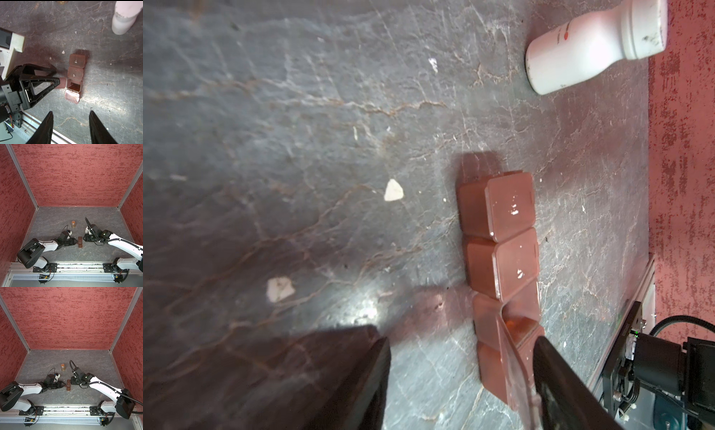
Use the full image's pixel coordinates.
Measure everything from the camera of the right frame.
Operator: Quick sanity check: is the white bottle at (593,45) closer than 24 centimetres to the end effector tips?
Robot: Yes.
